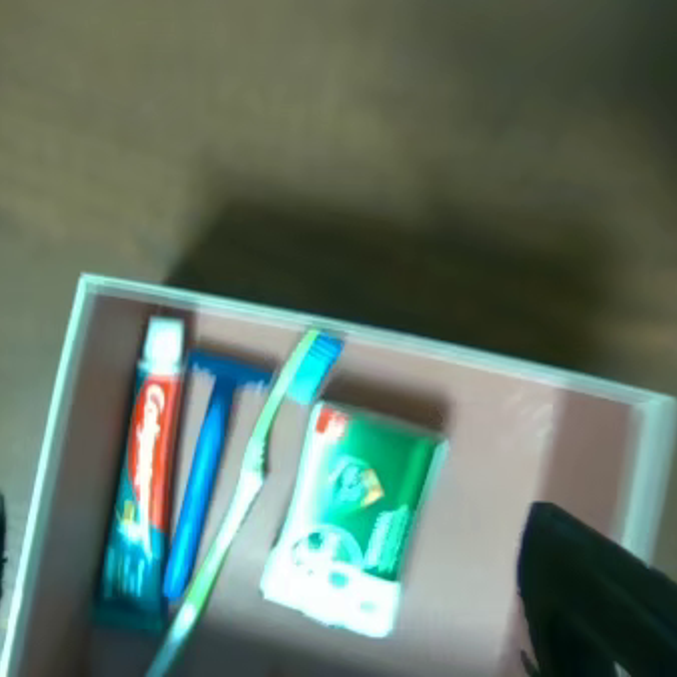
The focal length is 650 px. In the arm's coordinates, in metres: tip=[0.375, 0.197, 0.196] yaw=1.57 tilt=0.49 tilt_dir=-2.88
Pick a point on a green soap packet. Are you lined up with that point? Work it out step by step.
Green soap packet: at (369, 457)
Spot straight below the gripper: (321, 418)
Error right in the image ≈ 0.020 m
Error up in the image ≈ -0.015 m
Image right, in the arm's axes = (cos(yaw), sin(yaw)) = (cos(1.57), sin(1.57)) = (0.001, 1.000)
Image up, in the arm's axes = (-sin(yaw), cos(yaw)) = (-1.000, 0.001)
Move = error right · image right + error up · image up = 0.020 · (0.001, 1.000) + (-0.015) · (-1.000, 0.001) = (0.015, 0.020) m
New position = tip + move = (0.375, 0.197) + (0.015, 0.020) = (0.390, 0.217) m
Distance to move = √(0.015² + 0.020²) = 0.025 m
Lined up (within 0.02 m)? 0.025 ≥ 0.02, so no
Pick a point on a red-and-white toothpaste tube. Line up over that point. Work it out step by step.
Red-and-white toothpaste tube: at (129, 599)
Spot straight below the gripper: (321, 418)
Error right in the image ≈ -0.089 m
Error up in the image ≈ -0.087 m
Image right, in the arm's axes = (cos(yaw), sin(yaw)) = (cos(1.57), sin(1.57)) = (0.001, 1.000)
Image up, in the arm's axes = (-sin(yaw), cos(yaw)) = (-1.000, 0.001)
Move = error right · image right + error up · image up = -0.089 · (0.001, 1.000) + (-0.087) · (-1.000, 0.001) = (0.087, -0.089) m
New position = tip + move = (0.375, 0.197) + (0.087, -0.089) = (0.462, 0.108) m
Distance to move = √(0.087² + (-0.089)²) = 0.124 m
Lined up already (within 0.02 m)? 0.124 ≥ 0.02, so no
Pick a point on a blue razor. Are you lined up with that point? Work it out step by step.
Blue razor: at (235, 377)
Spot straight below the gripper: (321, 418)
Error right in the image ≈ -0.039 m
Error up in the image ≈ 0.016 m
Image right, in the arm's axes = (cos(yaw), sin(yaw)) = (cos(1.57), sin(1.57)) = (0.001, 1.000)
Image up, in the arm's axes = (-sin(yaw), cos(yaw)) = (-1.000, 0.001)
Move = error right · image right + error up · image up = -0.039 · (0.001, 1.000) + 0.016 · (-1.000, 0.001) = (-0.016, -0.039) m
New position = tip + move = (0.375, 0.197) + (-0.016, -0.039) = (0.359, 0.158) m
Distance to move = √((-0.016)² + (-0.039)²) = 0.042 m
Lined up (within 0.02 m)? 0.042 ≥ 0.02, so no
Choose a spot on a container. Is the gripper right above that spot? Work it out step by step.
Container: at (559, 435)
Spot straight below the gripper: (321, 418)
Error right in the image ≈ 0.102 m
Error up in the image ≈ -0.009 m
Image right, in the arm's axes = (cos(yaw), sin(yaw)) = (cos(1.57), sin(1.57)) = (0.001, 1.000)
Image up, in the arm's axes = (-sin(yaw), cos(yaw)) = (-1.000, 0.001)
Move = error right · image right + error up · image up = 0.102 · (0.001, 1.000) + (-0.009) · (-1.000, 0.001) = (0.009, 0.102) m
New position = tip + move = (0.375, 0.197) + (0.009, 0.102) = (0.384, 0.299) m
Distance to move = √(0.009² + 0.102²) = 0.102 m
Lined up (within 0.02 m)? 0.102 ≥ 0.02, so no
